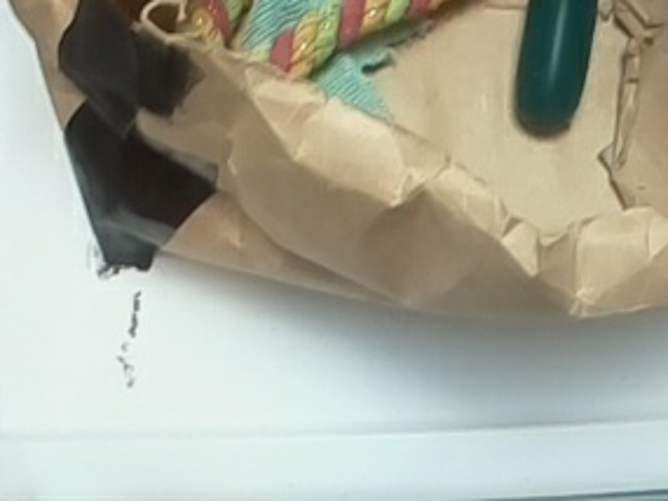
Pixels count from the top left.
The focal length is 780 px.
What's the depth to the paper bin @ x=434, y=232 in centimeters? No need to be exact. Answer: 18 centimeters
